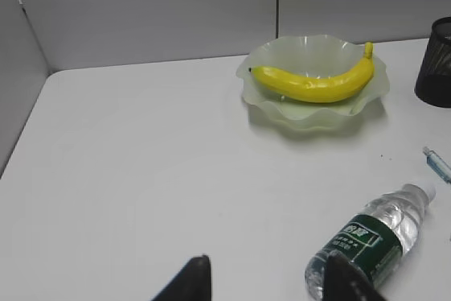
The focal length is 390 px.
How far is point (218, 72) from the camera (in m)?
0.66
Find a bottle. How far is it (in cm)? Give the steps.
Position in the image: (379, 235)
Endpoints: (351, 219), (397, 265)
Size in pixels = √((397 − 351)² + (265 − 219)²) = 65 px
Physical size ≈ 5.7 cm
Depth = focal length × physical size / size in pixels = 390 × 5.7 / 65 = 34.2 cm
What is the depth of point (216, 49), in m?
0.69
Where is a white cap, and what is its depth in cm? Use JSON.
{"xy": [426, 185], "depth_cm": 43.1}
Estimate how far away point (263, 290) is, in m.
0.38
